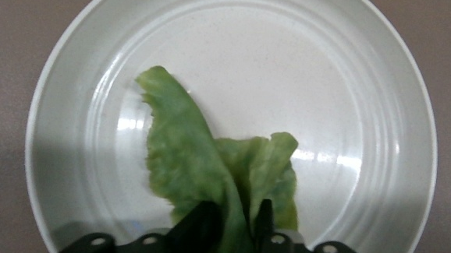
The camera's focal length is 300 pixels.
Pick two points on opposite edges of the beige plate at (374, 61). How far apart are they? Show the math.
Actual size ≈ 21.0 cm
Edges: (34, 93), (434, 120)
Size in the image = sqrt((434 - 34)^2 + (120 - 93)^2) = 401 px
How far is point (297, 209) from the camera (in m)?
0.161
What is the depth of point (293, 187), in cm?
15.7
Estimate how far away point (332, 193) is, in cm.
16.5
